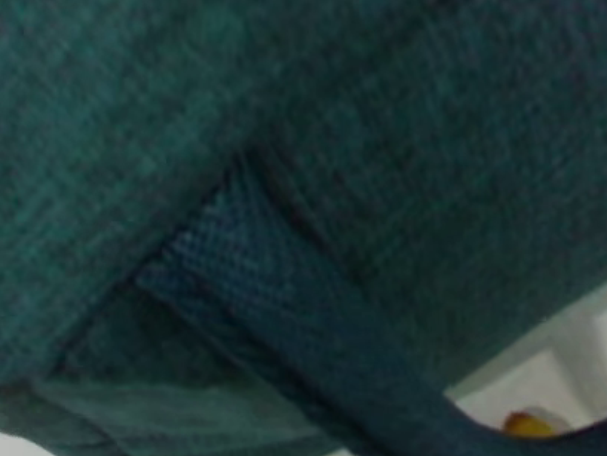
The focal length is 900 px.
Estimate how far the spot at (540, 327) lies from the spot at (585, 415) in the physical scene. Report lengths in centimetres.
Answer: 2.8 cm
depth of the spot at (496, 409)
Report lengths in centimetres.
Answer: 27.2 cm
In this picture, how far from the camera is the spot at (18, 452) in centimetres?
Answer: 29.6 cm
